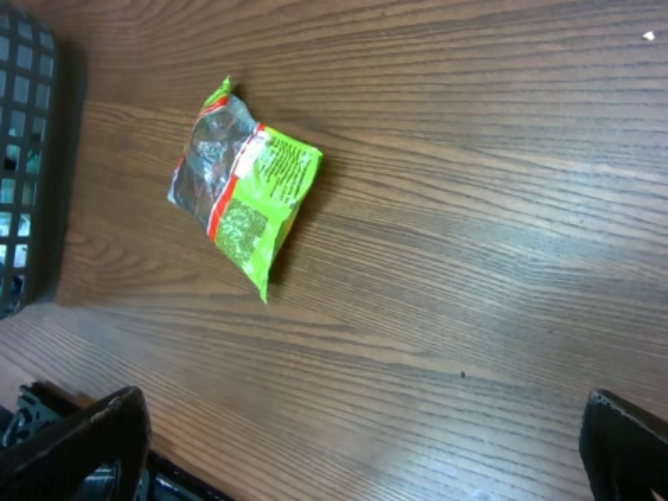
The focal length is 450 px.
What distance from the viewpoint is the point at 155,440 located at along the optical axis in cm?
50.5

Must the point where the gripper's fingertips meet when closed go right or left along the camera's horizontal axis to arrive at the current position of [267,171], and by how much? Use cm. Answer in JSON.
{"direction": "left", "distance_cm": 6.2}

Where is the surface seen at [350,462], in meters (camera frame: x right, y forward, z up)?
(0.014, 0.391, -0.184)

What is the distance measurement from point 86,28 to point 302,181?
0.402 meters

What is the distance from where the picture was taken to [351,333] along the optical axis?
0.391 m

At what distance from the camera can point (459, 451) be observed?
0.344 m

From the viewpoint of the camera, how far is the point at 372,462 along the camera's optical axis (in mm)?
380

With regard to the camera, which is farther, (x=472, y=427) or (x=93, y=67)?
(x=93, y=67)

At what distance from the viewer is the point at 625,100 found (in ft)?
0.956

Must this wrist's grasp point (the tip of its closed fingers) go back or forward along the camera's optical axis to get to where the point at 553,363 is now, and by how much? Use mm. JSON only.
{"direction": "forward", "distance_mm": 218}

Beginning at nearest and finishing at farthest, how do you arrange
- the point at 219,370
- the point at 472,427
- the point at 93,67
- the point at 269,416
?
the point at 472,427
the point at 269,416
the point at 219,370
the point at 93,67

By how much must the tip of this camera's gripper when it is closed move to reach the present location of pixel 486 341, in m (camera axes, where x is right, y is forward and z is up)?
(0.110, 0.241, -0.035)

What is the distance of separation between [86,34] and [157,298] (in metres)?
0.344

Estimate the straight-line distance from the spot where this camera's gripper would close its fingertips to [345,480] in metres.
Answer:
0.340

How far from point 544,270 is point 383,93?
0.635ft

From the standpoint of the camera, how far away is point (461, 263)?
34.5cm

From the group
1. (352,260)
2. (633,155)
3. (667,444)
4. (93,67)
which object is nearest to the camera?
(667,444)

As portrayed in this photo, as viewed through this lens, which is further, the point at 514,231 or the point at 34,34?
the point at 34,34

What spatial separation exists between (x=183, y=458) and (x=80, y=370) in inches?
7.37

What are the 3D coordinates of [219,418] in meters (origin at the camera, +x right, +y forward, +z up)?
(-0.115, 0.462, -0.169)

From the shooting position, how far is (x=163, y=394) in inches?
19.69

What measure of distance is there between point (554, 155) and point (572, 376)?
0.158m

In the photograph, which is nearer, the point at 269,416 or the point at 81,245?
the point at 269,416

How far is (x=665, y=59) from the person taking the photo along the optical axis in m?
0.280

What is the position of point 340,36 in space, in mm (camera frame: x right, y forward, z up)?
(6, 398, 190)

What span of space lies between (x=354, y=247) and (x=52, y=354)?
1.484ft

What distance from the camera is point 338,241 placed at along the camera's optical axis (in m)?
0.397
